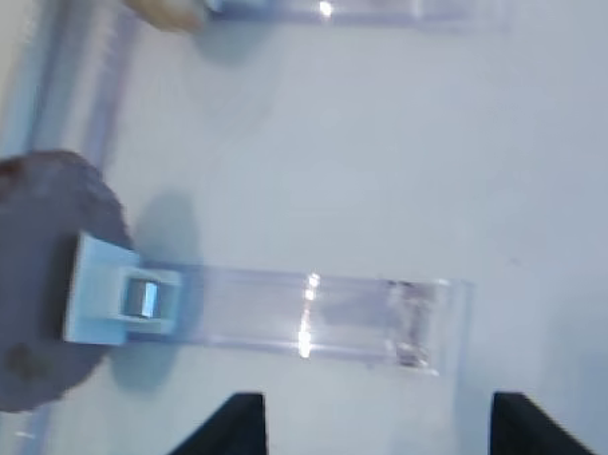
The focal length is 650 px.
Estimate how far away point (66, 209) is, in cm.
21.8
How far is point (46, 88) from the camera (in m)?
0.290
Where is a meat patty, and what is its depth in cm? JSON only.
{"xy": [20, 275], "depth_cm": 20.2}
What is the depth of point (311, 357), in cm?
25.9
